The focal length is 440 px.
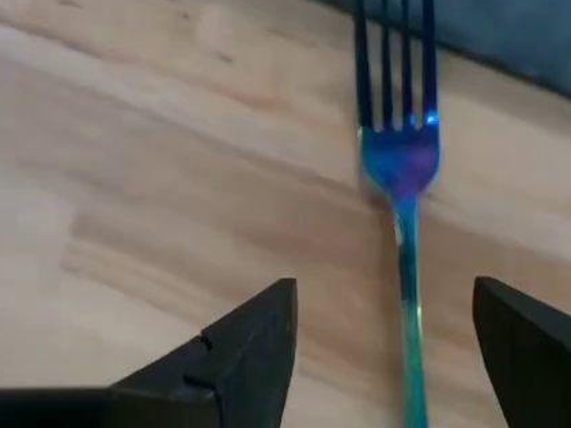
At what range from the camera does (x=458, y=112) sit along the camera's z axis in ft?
0.439

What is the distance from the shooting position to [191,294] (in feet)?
0.508

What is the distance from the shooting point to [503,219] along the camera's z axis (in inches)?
5.22

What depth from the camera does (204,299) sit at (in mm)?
154

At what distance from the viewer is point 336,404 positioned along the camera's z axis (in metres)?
0.147

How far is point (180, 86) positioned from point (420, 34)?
0.079 metres

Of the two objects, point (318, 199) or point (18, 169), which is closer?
point (318, 199)

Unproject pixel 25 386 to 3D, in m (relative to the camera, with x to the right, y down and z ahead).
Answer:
(-0.091, 0.061, 0.169)

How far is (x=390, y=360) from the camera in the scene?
0.142 metres

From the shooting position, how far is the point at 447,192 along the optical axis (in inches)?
5.35

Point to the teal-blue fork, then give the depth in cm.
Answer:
(403, 178), 13.7 cm

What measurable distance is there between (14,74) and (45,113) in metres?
0.017

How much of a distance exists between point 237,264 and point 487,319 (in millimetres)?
84

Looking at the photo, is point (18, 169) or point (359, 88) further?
point (18, 169)

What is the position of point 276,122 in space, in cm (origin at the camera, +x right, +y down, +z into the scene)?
(-0.2, -3.0, 14.6)

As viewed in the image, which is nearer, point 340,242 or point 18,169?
point 340,242

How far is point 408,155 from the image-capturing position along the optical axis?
0.137 metres

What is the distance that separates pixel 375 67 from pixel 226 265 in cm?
8.1
